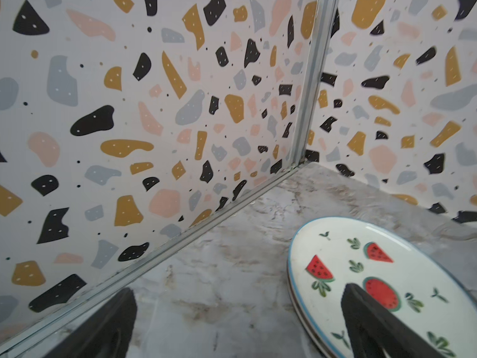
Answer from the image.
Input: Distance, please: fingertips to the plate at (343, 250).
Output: It's 24.4 centimetres.
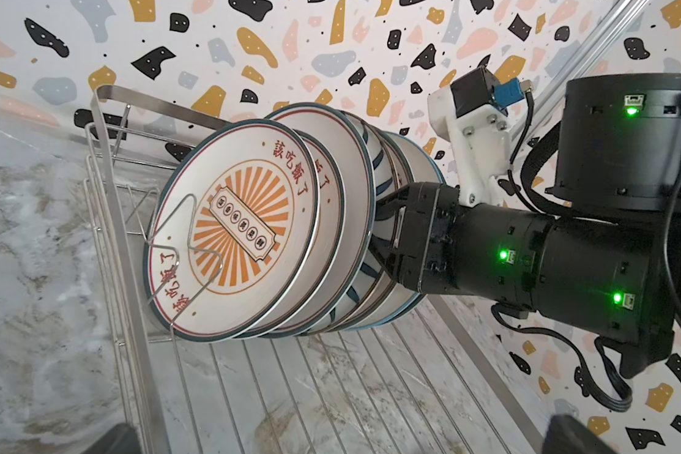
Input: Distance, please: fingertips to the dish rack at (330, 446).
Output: It's 30.5 centimetres.
